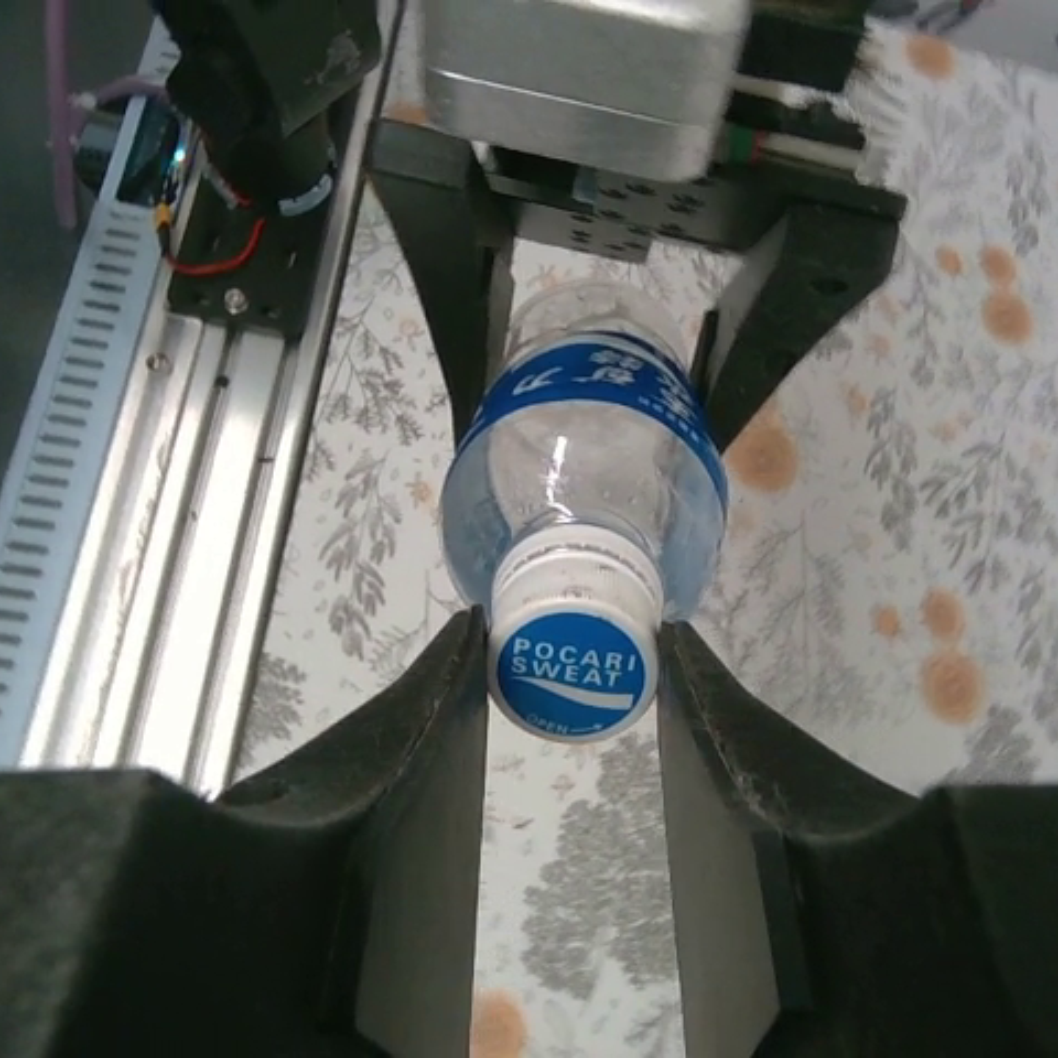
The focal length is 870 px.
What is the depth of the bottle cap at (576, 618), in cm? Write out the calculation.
Real size ≈ 3.6 cm
Endpoints: (568, 742), (582, 528)
Size in the image = √((582 − 568)² + (742 − 528)²) = 214 px
Distance = focal length × real size / size in the image = 870 × 3.6 / 214 = 14.6 cm
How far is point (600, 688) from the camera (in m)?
0.142
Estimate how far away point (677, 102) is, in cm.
11.2
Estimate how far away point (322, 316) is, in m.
0.478
